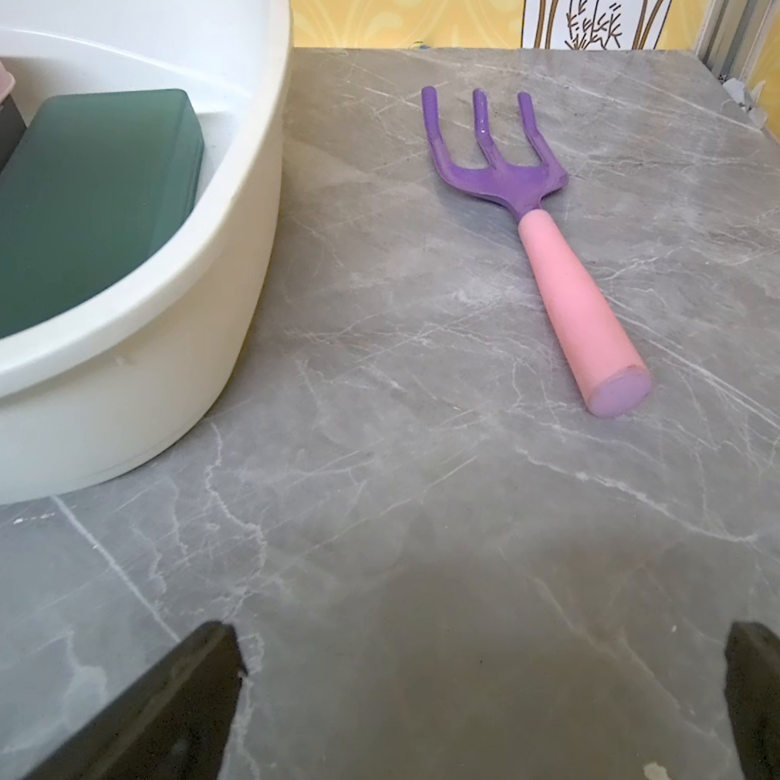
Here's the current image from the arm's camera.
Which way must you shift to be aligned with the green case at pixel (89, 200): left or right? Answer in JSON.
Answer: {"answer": "left"}
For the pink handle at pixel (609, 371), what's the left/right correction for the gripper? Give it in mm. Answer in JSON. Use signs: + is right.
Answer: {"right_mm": 50}
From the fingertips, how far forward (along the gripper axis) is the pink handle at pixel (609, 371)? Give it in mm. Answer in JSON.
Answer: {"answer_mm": 106}
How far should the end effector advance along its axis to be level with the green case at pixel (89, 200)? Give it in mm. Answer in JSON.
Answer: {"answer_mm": 156}
